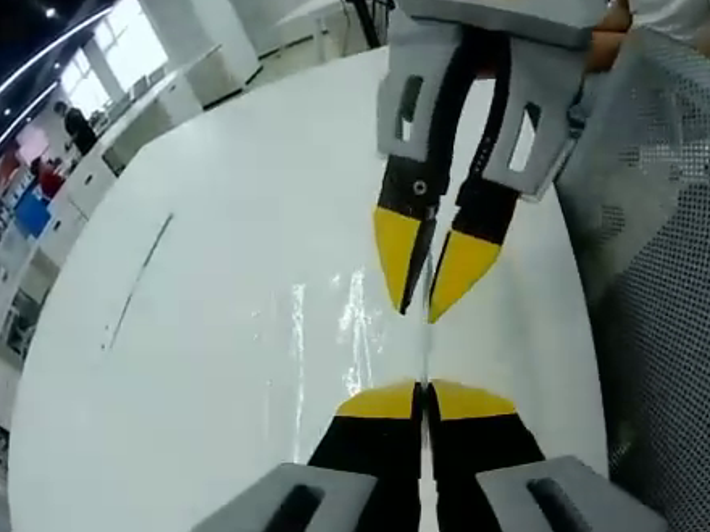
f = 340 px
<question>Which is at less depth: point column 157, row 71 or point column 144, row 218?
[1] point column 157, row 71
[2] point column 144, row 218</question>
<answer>2</answer>
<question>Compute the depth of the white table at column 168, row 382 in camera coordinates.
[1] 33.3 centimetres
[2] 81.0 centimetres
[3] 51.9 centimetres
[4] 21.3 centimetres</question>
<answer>1</answer>
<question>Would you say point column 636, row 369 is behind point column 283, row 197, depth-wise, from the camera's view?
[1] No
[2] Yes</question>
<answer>1</answer>
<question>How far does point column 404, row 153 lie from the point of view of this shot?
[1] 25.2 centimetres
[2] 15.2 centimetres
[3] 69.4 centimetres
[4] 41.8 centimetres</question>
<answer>2</answer>
